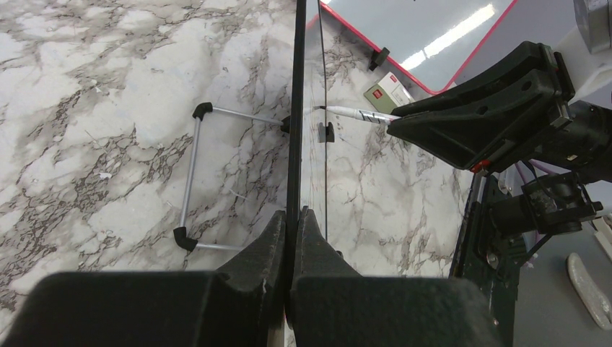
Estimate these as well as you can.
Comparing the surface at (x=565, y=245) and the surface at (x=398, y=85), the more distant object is the surface at (x=565, y=245).
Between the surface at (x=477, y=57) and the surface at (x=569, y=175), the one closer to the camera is the surface at (x=569, y=175).
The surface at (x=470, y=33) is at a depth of 51.2 centimetres.
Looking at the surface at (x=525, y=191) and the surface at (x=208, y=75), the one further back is the surface at (x=525, y=191).
